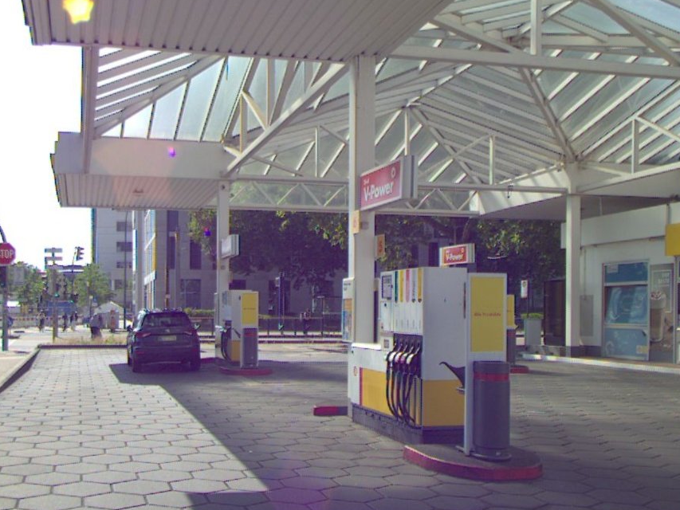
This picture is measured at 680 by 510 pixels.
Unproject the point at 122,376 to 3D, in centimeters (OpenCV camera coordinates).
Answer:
(-420, 224, 1464)

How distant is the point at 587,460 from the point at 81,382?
8.86 m

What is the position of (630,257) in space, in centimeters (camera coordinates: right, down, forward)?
(829, 12, 2397)

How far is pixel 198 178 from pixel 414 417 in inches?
624

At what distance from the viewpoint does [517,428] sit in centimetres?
970

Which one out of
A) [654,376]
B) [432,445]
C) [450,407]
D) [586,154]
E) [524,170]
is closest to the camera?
[432,445]

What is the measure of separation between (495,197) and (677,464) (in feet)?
71.3

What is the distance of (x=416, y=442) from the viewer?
7.96 m

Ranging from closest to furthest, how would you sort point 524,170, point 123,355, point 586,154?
point 123,355
point 586,154
point 524,170

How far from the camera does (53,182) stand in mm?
24183

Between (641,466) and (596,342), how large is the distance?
18202mm

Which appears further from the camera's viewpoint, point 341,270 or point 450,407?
point 341,270

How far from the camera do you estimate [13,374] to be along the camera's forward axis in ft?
47.7

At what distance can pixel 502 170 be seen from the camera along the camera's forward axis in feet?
93.9

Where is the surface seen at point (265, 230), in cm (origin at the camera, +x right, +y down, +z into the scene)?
(-683, -208, 7051)

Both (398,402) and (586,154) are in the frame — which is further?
(586,154)

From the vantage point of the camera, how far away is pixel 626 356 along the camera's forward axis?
22074 millimetres

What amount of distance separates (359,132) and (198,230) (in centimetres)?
6156

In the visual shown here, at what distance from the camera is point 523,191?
27261mm

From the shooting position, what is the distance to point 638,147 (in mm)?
25739

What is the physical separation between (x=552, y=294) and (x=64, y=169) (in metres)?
15.8

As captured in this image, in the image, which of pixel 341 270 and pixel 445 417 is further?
pixel 341 270

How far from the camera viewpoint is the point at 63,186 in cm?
2435
